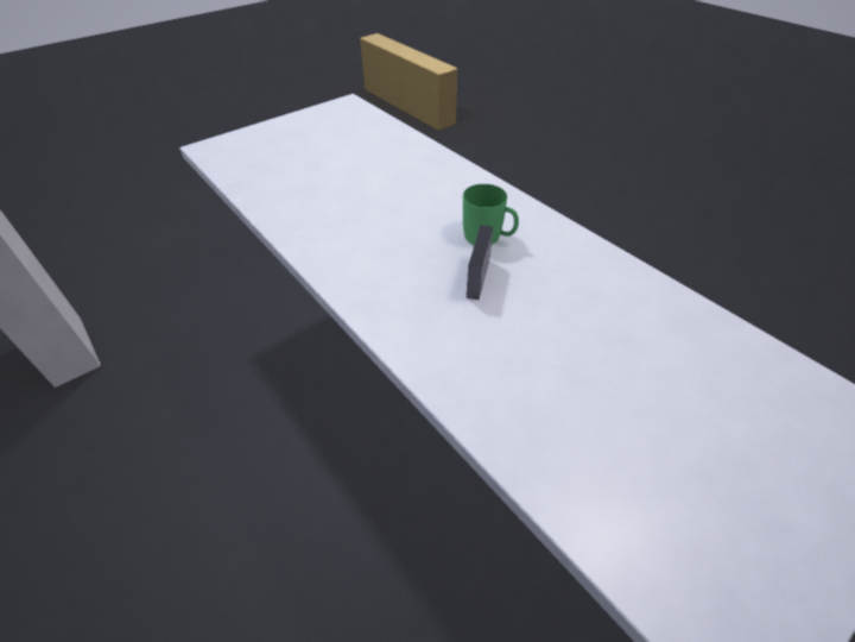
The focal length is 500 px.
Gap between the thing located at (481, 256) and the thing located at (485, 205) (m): 0.030
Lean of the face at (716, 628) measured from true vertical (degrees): 90
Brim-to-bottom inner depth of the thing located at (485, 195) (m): 0.086
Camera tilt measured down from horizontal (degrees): 46
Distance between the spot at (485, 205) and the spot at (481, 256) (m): 0.202
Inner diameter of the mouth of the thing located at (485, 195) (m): 0.081
